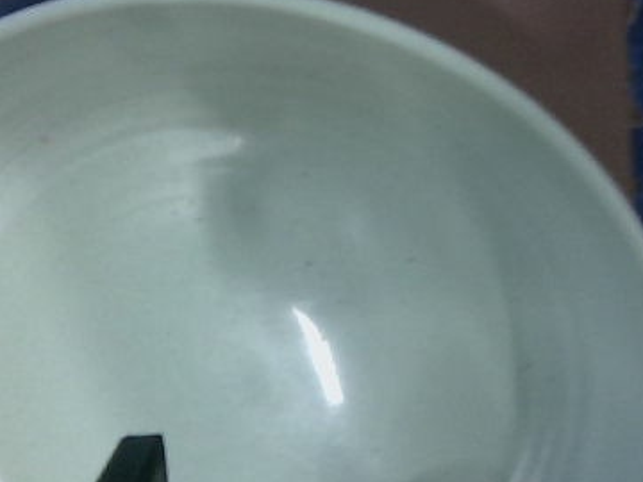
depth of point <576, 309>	17.1 cm
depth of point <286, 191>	17.6 cm
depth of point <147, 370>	20.0 cm
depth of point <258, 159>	17.3 cm
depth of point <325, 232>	17.9 cm
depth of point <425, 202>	17.1 cm
